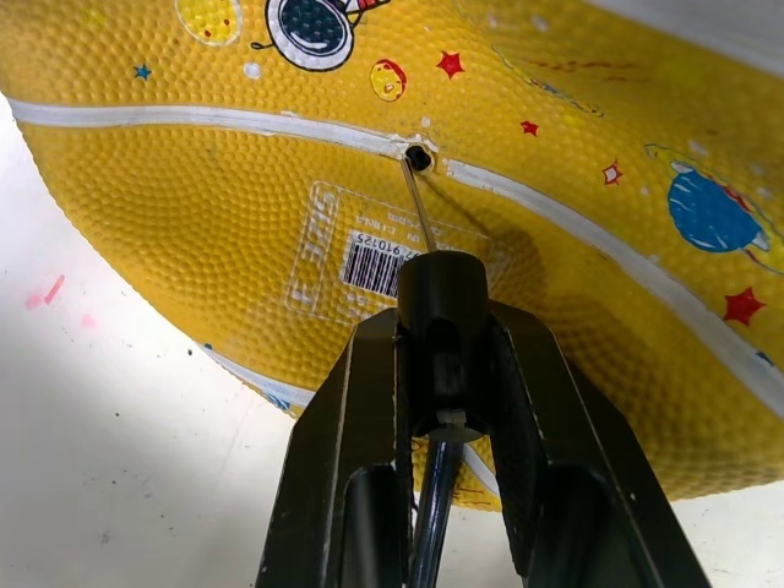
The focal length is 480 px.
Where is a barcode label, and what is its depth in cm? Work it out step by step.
Pixel: (374, 262)
Edge pixels: (370, 291), (386, 240)
Size in pixels = sqrt((386 - 370)^2 + (291 - 240)^2) = 53 px
Physical size: about 1.2 cm
Depth = focal length * physical size / size in pixels = 480 * 1.2 / 53 = 10.9 cm
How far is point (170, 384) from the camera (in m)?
0.195
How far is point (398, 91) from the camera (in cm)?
10.1
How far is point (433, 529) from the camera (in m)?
0.099
